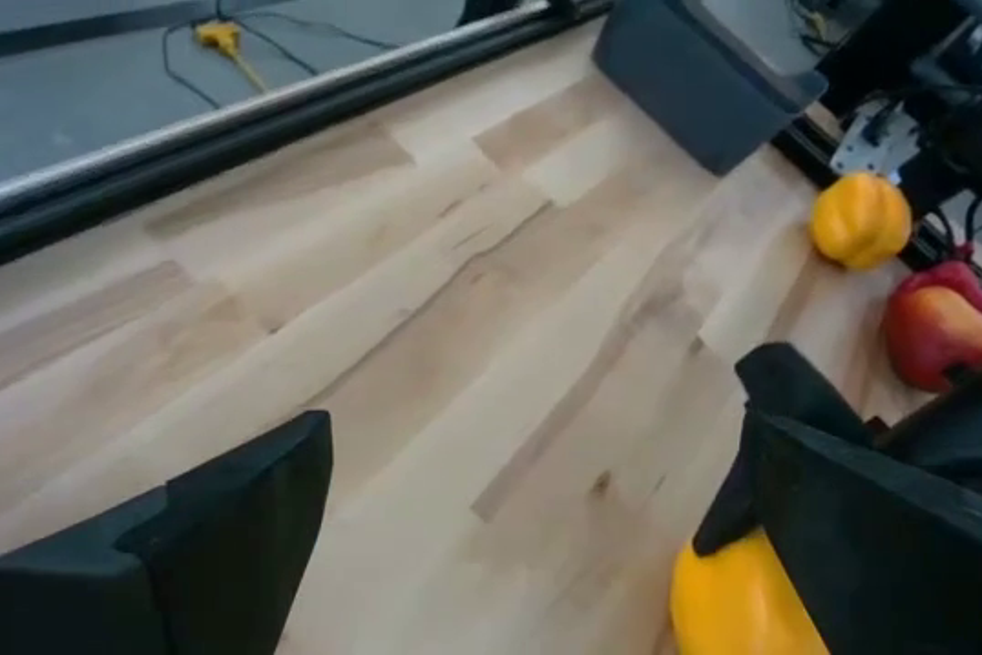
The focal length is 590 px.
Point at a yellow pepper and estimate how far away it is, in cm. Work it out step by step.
Position in the image: (860, 219)
Opposite edges: (827, 188), (893, 254)
Size in the image = √((893 - 827)² + (254 - 188)²) = 93 px
Actual size ≈ 8.2 cm
Distance from the camera = focal length × actual size / size in the image = 590 × 8.2 / 93 = 52.0 cm
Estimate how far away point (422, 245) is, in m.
0.368
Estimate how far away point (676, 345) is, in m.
0.415
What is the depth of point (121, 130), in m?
1.301
